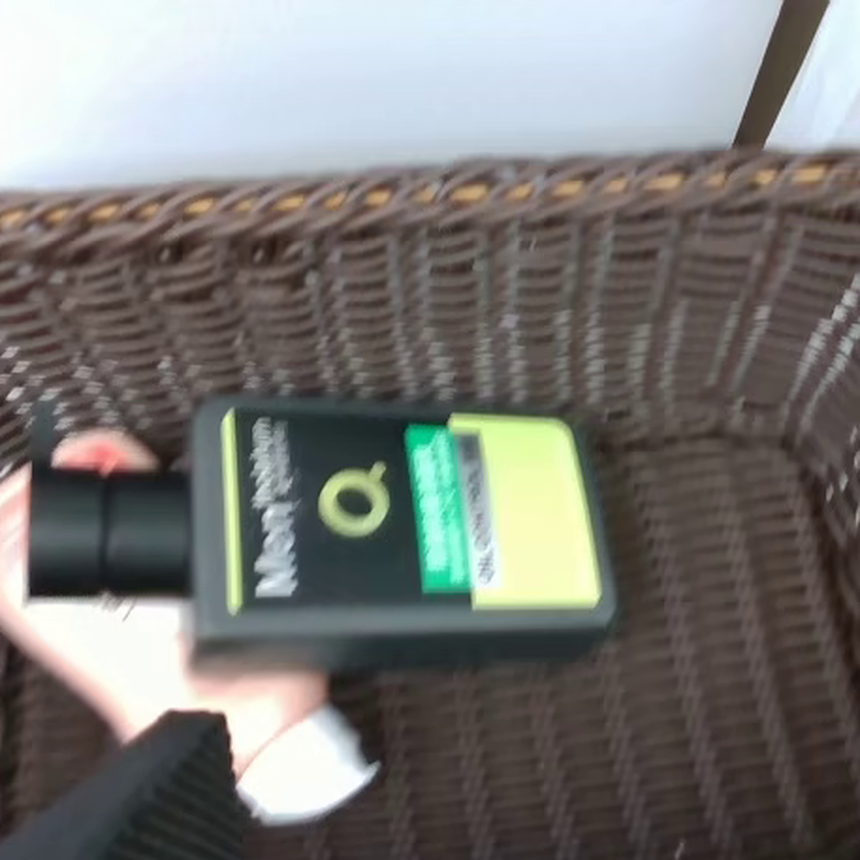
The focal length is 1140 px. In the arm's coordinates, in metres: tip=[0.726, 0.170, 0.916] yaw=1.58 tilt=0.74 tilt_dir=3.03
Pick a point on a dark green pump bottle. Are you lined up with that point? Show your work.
Dark green pump bottle: pixel (396, 537)
Spot straight below the gripper: (492, 803)
Offset right in the picture ≈ -0.025 m
Offset up in the picture ≈ 0.058 m
Picture right, in the arm's axes = (cos(yaw), sin(yaw)) = (cos(1.58), sin(1.58)) = (-0.009, 1.000)
Picture up, in the arm's axes = (-sin(yaw), cos(yaw)) = (-1.000, -0.009)
Move = offset right · picture right + offset up · picture up = -0.025 · (-0.009, 1.000) + 0.058 · (-1.000, -0.009) = (-0.058, -0.026) m
Goal = tip + move = (0.726, 0.170) + (-0.058, -0.026) = (0.668, 0.144) m
Distance to move = √((-0.058)² + (-0.026)²) = 0.064 m
Lined up (within 0.02 m)? 0.064 ≥ 0.02, so no
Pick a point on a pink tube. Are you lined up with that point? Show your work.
Pink tube: pixel (83, 621)
Spot straight below the gripper: (492, 803)
Offset right in the picture ≈ -0.100 m
Offset up in the picture ≈ 0.042 m
Picture right, in the arm's axes = (cos(yaw), sin(yaw)) = (cos(1.58), sin(1.58)) = (-0.009, 1.000)
Picture up, in the arm's axes = (-sin(yaw), cos(yaw)) = (-1.000, -0.009)
Move = offset right · picture right + offset up · picture up = -0.100 · (-0.009, 1.000) + 0.042 · (-1.000, -0.009) = (-0.041, -0.100) m
Goal = tip + move = (0.726, 0.170) + (-0.041, -0.100) = (0.685, 0.070) m
Distance to move = √((-0.041)² + (-0.100)²) = 0.108 m
Lined up (within 0.02 m)? 0.108 ≥ 0.02, so no
